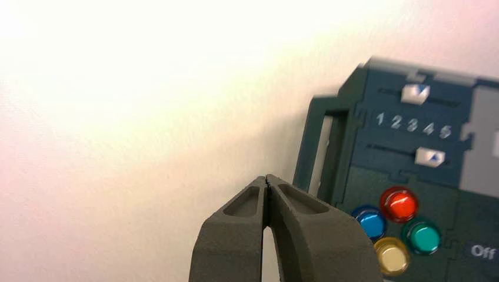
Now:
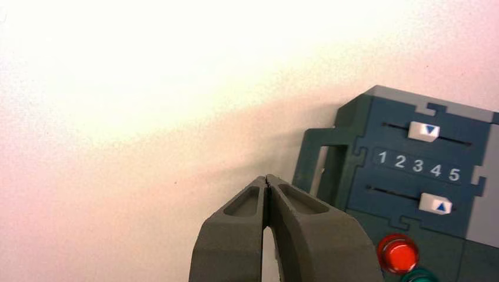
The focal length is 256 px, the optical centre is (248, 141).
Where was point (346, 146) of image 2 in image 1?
[347, 111]
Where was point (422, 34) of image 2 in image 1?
[414, 17]
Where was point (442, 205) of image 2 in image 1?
[435, 155]
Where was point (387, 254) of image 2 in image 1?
[389, 205]
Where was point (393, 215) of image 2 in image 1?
[392, 170]
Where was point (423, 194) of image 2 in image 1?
[418, 149]
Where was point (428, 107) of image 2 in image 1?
[419, 72]
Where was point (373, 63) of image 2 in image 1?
[370, 45]
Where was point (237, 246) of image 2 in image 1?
on the gripper
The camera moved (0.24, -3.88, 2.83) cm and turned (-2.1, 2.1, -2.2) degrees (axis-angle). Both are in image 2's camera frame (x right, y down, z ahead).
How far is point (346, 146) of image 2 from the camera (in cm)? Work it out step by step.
Match in image 1: (347, 111)
Lens distortion: small
Without the rotation = (347, 111) rotated by (2.1, -2.1, 2.2) degrees = (338, 106)
Parallax in y = 106 - 146 = -40 px
Pixels from centre = 106 - 141 = -35 px
Depth = (focal length * move down - pixels from centre * move ahead) / parallax = (256 * (-3.88) - (-35) * 2.83) / (-40) = (-993.28 - (-99.05)) / (-40) = -894.23 / (-40) = 22.4 cm
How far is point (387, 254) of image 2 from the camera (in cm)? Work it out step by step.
Match in image 1: (389, 205)
Lens distortion: small
Without the rotation = (389, 205) rotated by (2.1, -2.1, 2.2) degrees = (374, 199)
Parallax in y = 199 - 254 = -55 px
Pixels from centre = 199 - 141 = 58 px
Depth = (focal length * move down - pixels from centre * move ahead) / parallax = (256 * (-3.88) - 58 * 2.83) / (-55) = (-993.28 - 164.14) / (-55) = -1157.42 / (-55) = 21.0 cm
